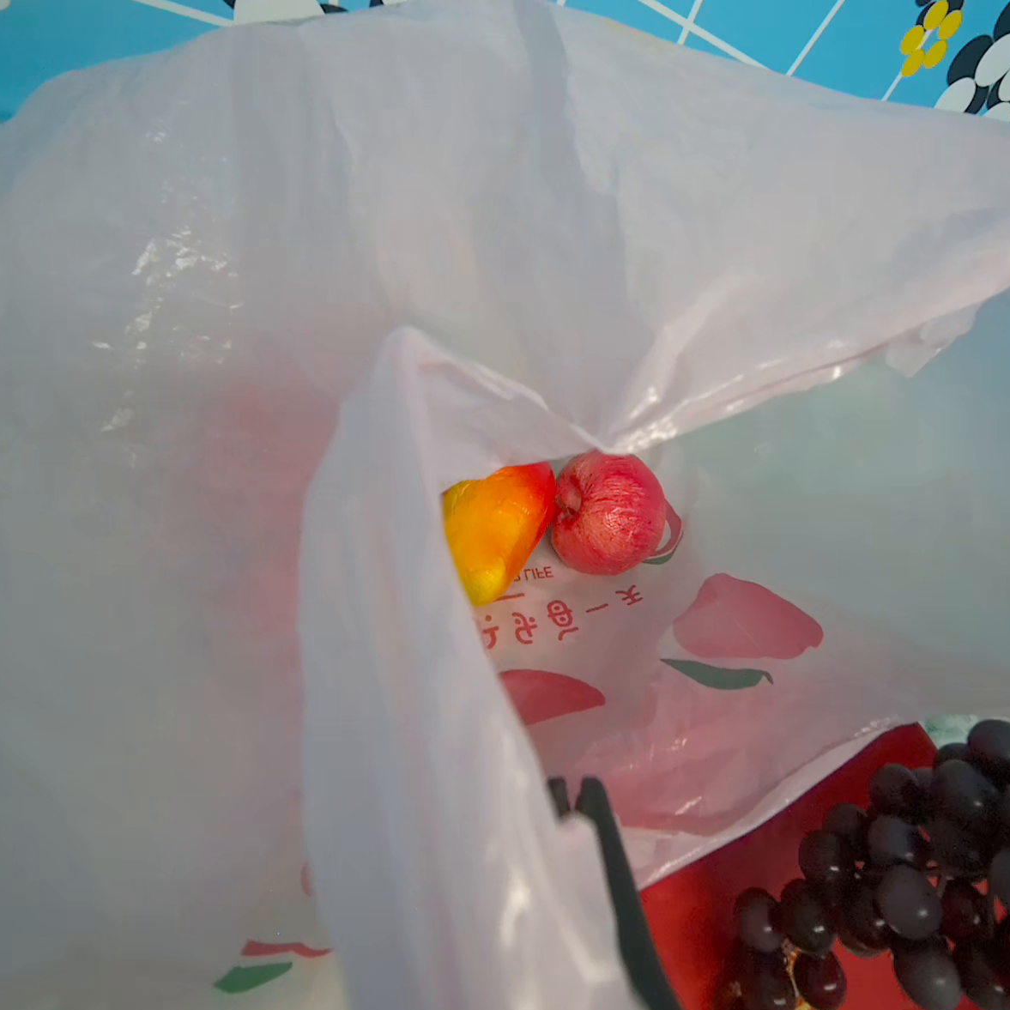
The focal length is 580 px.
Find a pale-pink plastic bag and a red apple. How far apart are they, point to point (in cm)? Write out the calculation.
Pale-pink plastic bag: pixel (208, 375), depth ≈ 13.4 cm
Red apple: pixel (606, 512), depth ≈ 26.7 cm
Gap in the image plane ≈ 10.8 cm
Depth gap = 26.7 − 13.4 = 13.3 cm
Total distance = √(gap in the image plane² + depth gap²) = √(10.8² + 13.3²) = 17.1 cm
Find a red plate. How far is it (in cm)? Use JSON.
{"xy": [700, 917], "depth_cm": 23.1}
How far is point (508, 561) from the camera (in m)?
0.252
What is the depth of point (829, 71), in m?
0.495
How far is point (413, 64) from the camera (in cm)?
12.5
